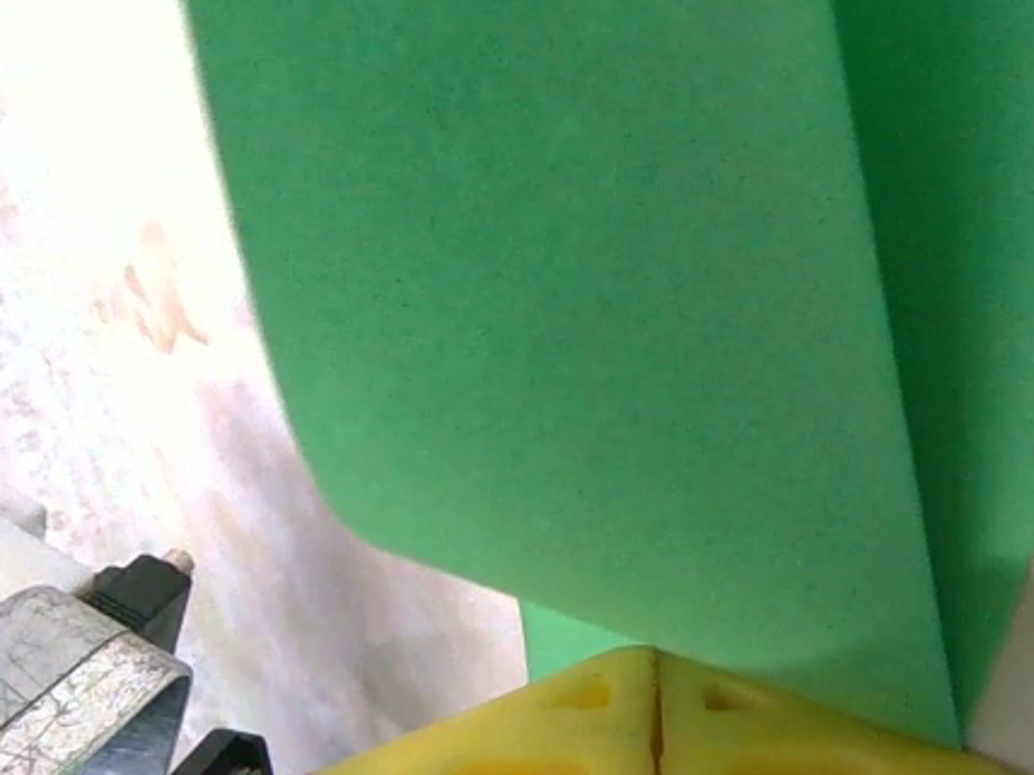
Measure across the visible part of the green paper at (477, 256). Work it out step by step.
Physical size ≈ 3.6 cm
Edge pixels: (257, 296), (861, 187)
Apparent size = √((861 − 257)² + (296 − 187)²) = 614 px
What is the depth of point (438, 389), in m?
0.059
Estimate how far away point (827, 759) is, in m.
0.070
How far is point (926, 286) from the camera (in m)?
0.060
